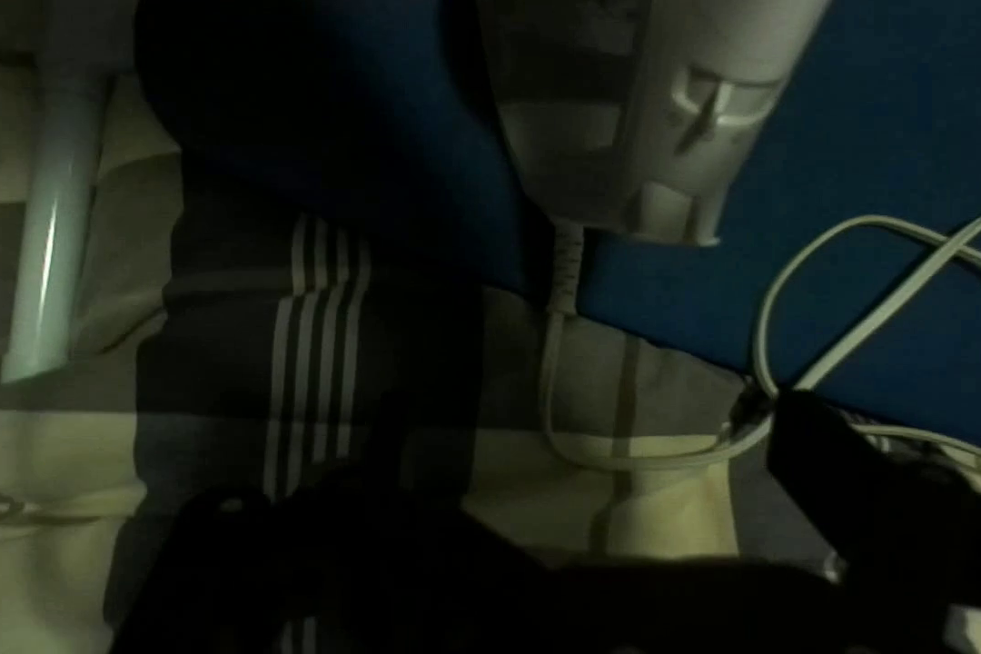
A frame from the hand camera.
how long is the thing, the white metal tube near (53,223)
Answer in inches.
5.9 in
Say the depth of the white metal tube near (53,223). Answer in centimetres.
32.8 cm
